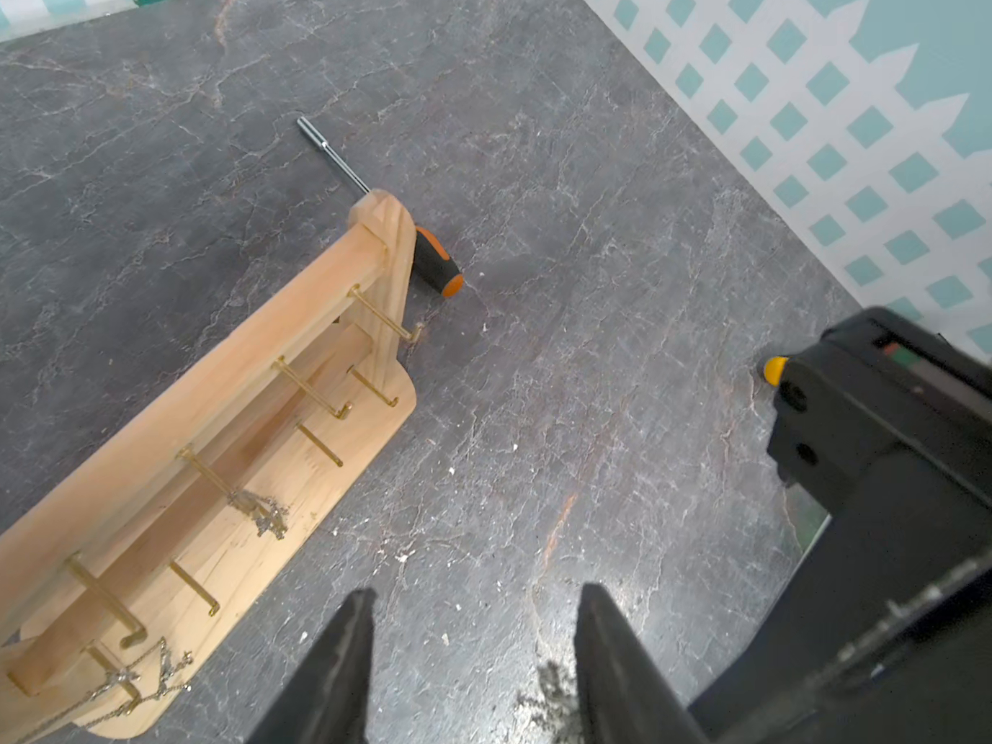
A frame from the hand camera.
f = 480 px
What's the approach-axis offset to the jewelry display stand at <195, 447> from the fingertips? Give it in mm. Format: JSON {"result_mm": 69}
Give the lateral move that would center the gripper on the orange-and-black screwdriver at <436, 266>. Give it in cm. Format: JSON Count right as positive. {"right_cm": -2.9}
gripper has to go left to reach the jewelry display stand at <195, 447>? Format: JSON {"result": true}
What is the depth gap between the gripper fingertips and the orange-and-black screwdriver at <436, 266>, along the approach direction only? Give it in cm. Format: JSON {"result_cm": 30.4}
